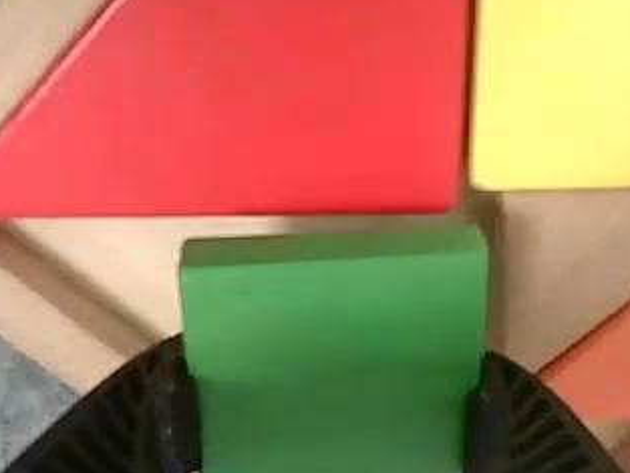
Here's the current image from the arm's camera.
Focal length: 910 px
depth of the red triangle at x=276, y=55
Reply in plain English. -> It's roughly 4.4 in from the lens.
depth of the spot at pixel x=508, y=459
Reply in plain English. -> It's roughly 4.0 in from the lens.
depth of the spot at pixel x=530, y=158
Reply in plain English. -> It's roughly 4.6 in from the lens.
